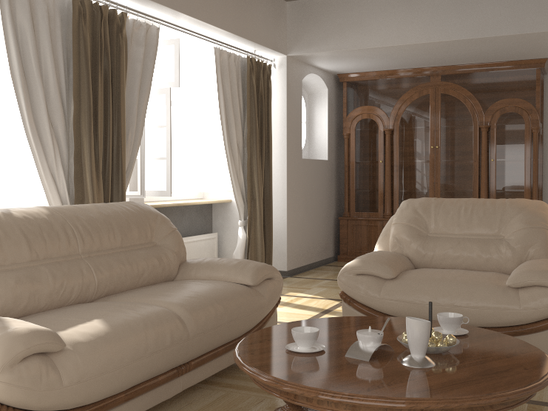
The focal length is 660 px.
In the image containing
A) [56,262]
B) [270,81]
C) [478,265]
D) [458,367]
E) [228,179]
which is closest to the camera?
[458,367]

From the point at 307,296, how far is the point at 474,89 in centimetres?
330

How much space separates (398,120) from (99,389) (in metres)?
6.03

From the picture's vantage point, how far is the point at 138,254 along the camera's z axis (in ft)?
11.4

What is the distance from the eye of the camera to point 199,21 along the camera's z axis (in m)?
5.27

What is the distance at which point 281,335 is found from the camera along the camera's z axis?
269cm

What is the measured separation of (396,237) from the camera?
171 inches

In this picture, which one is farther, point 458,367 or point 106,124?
point 106,124

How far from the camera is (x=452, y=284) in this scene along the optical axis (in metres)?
3.69

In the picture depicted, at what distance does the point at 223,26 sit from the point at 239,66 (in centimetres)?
68

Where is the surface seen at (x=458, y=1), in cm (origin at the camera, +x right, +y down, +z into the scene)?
(169, -187, 603)

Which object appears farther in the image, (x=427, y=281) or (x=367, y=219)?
(x=367, y=219)

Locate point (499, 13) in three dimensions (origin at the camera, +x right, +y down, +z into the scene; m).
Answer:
(2.01, -1.71, 5.88)

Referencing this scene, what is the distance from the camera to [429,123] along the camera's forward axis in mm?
7613

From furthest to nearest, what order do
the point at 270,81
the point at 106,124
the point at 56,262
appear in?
the point at 270,81, the point at 106,124, the point at 56,262

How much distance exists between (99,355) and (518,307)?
2.23m

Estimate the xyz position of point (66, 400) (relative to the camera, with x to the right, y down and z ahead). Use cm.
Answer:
(-70, 66, 221)

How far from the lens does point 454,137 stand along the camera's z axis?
24.6 ft

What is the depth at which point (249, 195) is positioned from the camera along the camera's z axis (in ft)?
20.7

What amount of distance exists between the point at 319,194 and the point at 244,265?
4093 millimetres

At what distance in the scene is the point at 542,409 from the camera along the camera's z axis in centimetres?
297

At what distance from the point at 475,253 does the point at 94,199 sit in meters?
2.41

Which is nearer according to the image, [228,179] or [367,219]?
[228,179]
